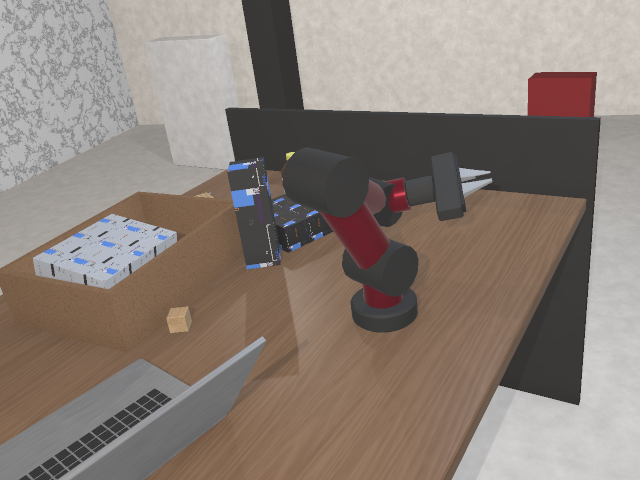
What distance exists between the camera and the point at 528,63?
399.1 centimetres

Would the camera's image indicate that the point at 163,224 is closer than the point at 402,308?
No

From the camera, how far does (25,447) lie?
34.71 inches

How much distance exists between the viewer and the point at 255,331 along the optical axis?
1096mm

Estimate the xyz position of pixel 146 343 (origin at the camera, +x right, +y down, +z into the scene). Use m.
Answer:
(-0.309, 0.185, 1.105)

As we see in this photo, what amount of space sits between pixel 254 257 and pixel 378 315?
1.207ft

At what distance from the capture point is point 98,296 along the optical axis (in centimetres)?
105.2

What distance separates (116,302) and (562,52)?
3.632m

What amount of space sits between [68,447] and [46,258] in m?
0.426

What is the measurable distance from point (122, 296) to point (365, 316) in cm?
41.7

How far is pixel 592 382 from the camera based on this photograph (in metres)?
1.782

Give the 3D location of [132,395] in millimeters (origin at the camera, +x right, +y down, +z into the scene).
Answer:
(-290, 240, 957)

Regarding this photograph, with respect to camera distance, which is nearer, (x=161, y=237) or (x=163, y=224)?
(x=161, y=237)

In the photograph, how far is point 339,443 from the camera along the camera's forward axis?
2.718 feet

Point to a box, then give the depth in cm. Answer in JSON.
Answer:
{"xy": [254, 212], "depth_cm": 125.5}

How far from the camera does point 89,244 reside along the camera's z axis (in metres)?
1.225

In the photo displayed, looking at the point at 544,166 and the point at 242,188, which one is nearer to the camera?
the point at 242,188

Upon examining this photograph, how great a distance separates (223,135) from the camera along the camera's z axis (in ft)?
12.537
